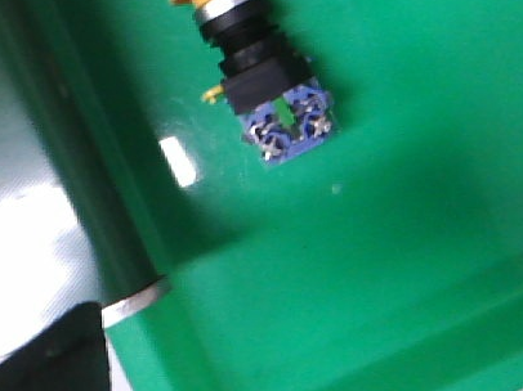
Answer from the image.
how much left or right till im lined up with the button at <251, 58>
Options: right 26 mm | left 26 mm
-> left 26 mm
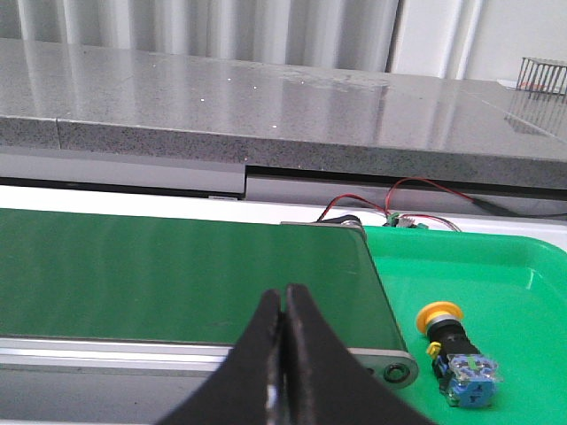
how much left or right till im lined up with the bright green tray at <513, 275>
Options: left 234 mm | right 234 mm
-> right 234 mm
